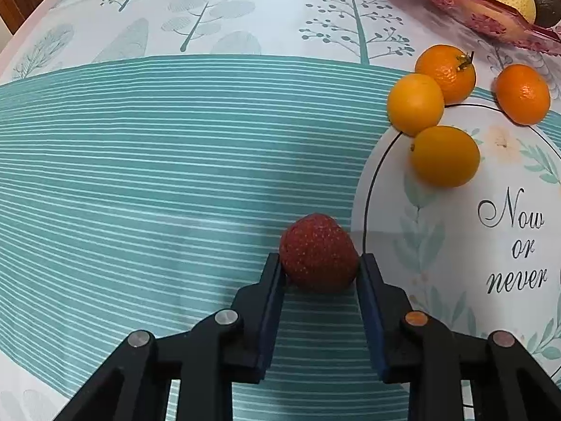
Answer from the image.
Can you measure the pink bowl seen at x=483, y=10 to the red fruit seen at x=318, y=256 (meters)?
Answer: 0.177 m
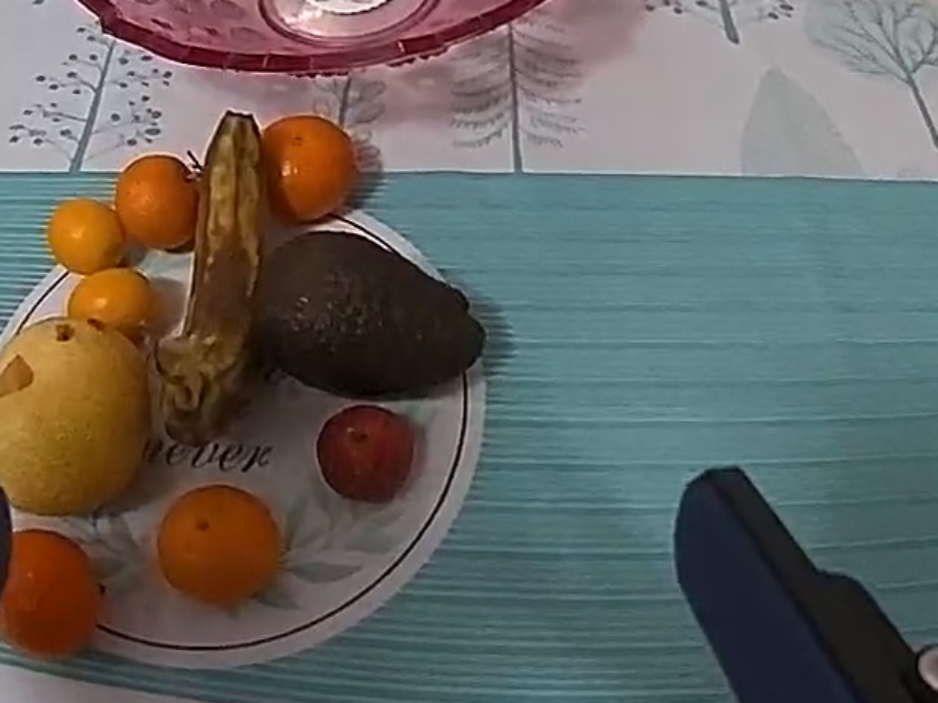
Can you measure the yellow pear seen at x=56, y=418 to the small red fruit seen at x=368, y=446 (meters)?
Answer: 0.104 m
